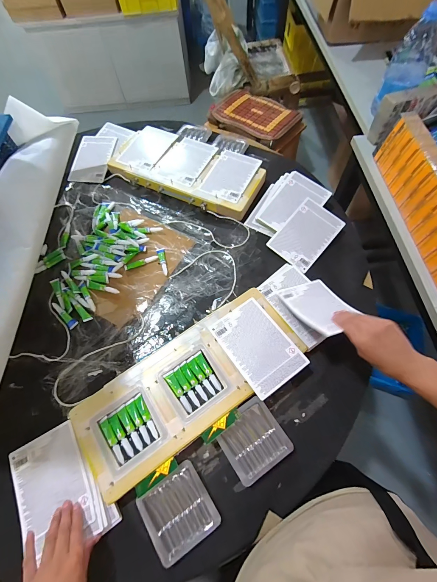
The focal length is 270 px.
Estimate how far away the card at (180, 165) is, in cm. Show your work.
Edge pixels: (198, 141), (168, 183)
Physical size ≈ 14.8 cm
Size in pixels = sqrt((198 - 168)^2 + (183 - 141)^2) = 52 px
Depth = focal length * physical size / size in pixels = 270 * 14.8 / 52 = 76.8 cm
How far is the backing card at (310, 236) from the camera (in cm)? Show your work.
Edge pixels: (326, 209), (284, 260)
Physical size ≈ 16.0 cm
Size in pixels = sqrt((326 - 284)^2 + (260 - 209)^2) = 66 px
Depth = focal length * physical size / size in pixels = 270 * 16.0 / 66 = 65.5 cm
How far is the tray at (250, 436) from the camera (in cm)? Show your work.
Edge pixels: (237, 410), (276, 465)
Physical size ≈ 11.7 cm
Size in pixels = sqrt((276 - 237)^2 + (465 - 410)^2) = 67 px
Depth = focal length * physical size / size in pixels = 270 * 11.7 / 67 = 47.1 cm
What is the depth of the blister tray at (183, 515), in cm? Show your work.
Edge pixels: (188, 460), (166, 568)
Physical size ≈ 17.9 cm
Size in pixels = sqrt((188 - 166)^2 + (568 - 460)^2) = 110 px
Depth = focal length * physical size / size in pixels = 270 * 17.9 / 110 = 43.9 cm
